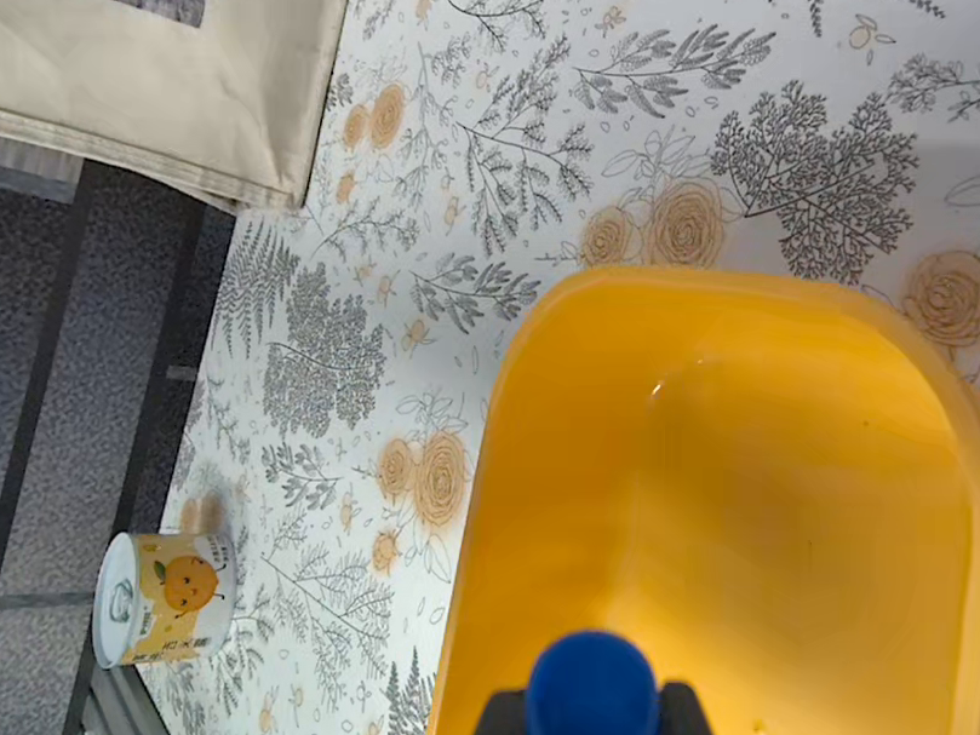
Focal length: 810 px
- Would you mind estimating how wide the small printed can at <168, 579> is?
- Probably around 8.4 cm.
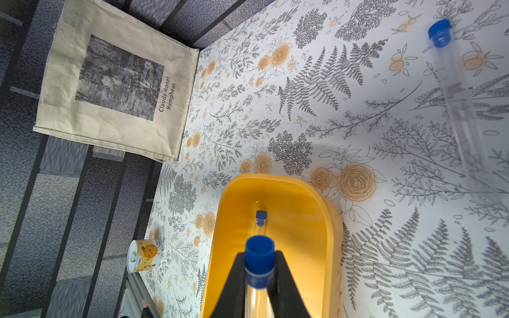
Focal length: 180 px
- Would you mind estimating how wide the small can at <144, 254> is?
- Probably around 8.8 cm.
